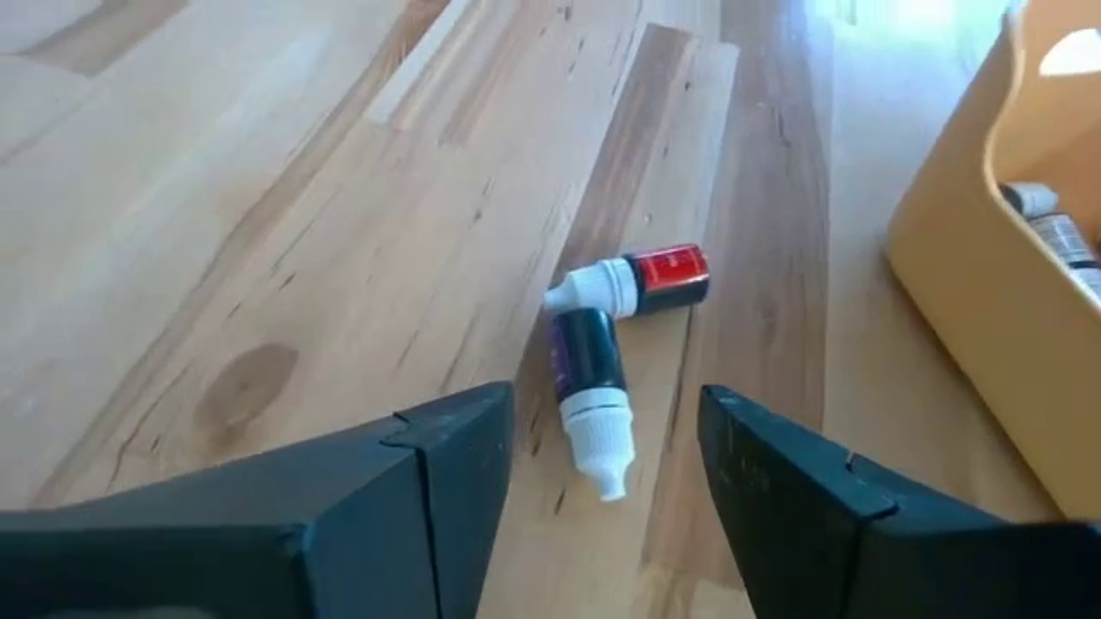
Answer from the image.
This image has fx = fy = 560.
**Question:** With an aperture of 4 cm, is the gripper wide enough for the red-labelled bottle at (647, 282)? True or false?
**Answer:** True.

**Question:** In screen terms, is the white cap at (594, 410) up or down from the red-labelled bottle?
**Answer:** Down.

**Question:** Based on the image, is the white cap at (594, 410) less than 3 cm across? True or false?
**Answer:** True.

